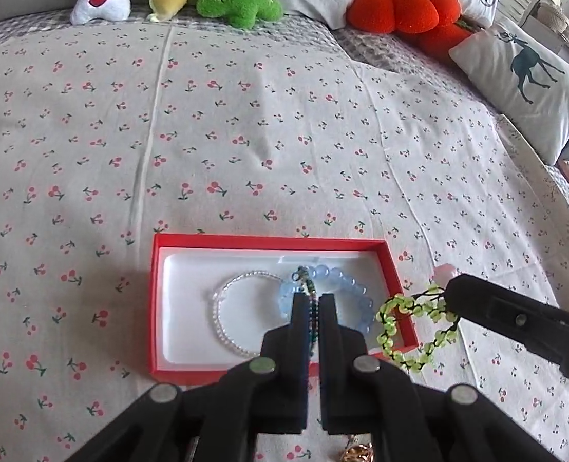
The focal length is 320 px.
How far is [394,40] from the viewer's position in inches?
27.24

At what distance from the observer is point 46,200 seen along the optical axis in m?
0.23

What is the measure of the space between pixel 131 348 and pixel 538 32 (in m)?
1.72

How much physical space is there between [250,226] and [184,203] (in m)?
0.06

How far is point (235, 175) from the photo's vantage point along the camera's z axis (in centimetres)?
29.5

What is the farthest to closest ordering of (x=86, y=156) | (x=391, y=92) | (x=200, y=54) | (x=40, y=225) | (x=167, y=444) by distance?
(x=391, y=92), (x=200, y=54), (x=86, y=156), (x=40, y=225), (x=167, y=444)

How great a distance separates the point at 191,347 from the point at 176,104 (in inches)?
10.30

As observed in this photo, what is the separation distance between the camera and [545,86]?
0.52m

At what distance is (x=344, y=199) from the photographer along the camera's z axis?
1.060ft

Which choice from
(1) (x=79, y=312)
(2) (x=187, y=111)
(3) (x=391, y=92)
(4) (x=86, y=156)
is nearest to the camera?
(1) (x=79, y=312)

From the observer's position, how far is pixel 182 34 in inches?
14.25

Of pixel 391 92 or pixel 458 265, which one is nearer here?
pixel 458 265

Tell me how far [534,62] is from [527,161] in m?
0.35

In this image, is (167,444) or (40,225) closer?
(167,444)

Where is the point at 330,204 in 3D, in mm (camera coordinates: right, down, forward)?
(45, -26, 311)

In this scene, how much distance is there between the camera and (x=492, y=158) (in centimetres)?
46.9

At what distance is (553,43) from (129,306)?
1690 mm

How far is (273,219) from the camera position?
0.28 metres

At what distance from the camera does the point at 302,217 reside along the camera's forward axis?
0.29 m

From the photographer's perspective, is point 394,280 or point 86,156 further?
point 86,156

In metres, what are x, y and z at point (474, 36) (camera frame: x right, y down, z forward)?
(0.490, -0.517, 0.604)

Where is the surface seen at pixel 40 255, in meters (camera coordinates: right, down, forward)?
(-0.201, 0.021, 0.202)

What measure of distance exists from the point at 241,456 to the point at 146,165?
10.92 inches
